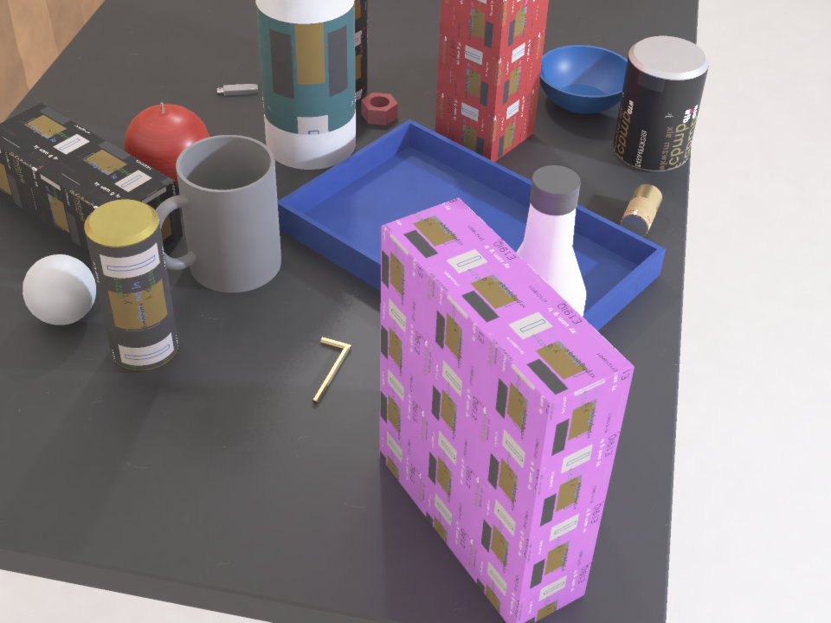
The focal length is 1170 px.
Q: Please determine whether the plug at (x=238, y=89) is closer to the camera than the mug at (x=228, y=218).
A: no
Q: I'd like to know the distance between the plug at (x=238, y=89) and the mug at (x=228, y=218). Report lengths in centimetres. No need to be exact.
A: ~32 cm
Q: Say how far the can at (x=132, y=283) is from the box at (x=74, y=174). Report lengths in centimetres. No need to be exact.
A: That's roughly 20 cm.
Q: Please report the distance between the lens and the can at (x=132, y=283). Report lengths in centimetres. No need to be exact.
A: It's 85 cm away.
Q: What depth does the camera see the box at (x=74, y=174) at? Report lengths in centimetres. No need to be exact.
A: I'd say 100 cm.
